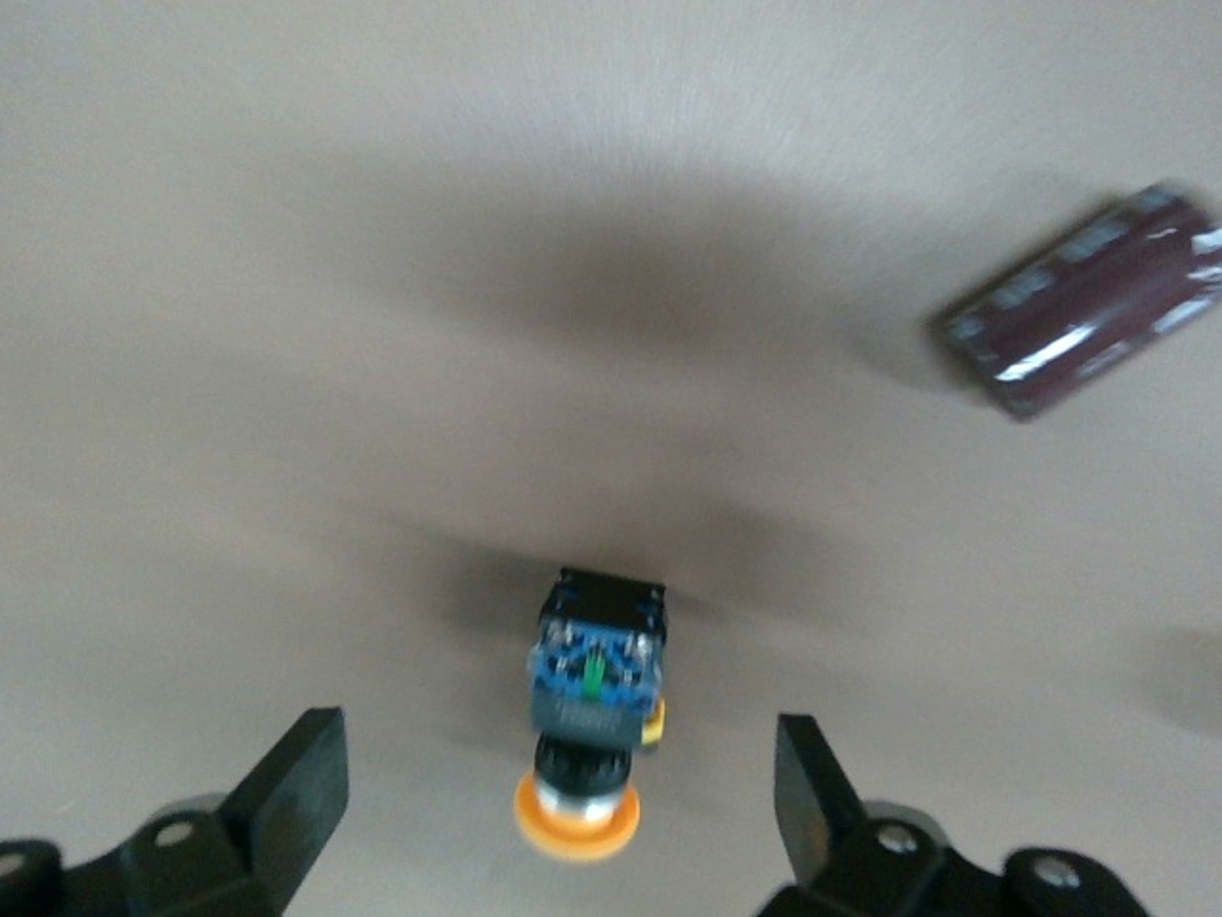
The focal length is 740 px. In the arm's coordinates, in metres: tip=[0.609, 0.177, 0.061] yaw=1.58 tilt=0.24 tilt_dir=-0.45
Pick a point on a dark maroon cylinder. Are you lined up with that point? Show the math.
Dark maroon cylinder: pixel (1087, 308)
Spot straight below the gripper: (590, 635)
Error right in the image ≈ 0.110 m
Error up in the image ≈ 0.088 m
Image right, in the arm's axes = (cos(yaw), sin(yaw)) = (cos(1.58), sin(1.58)) = (-0.009, 1.000)
Image up, in the arm's axes = (-sin(yaw), cos(yaw)) = (-1.000, -0.009)
Move = error right * image right + error up * image up = 0.110 * (-0.009, 1.000) + 0.088 * (-1.000, -0.009) = (-0.089, 0.109) m
Goal = tip + move = (0.609, 0.177) + (-0.089, 0.109) = (0.520, 0.286) m
Distance to move = sqrt((-0.089)^2 + 0.109^2) = 0.141 m
Lined up (within 0.02 m)? 0.141 >= 0.02, so no
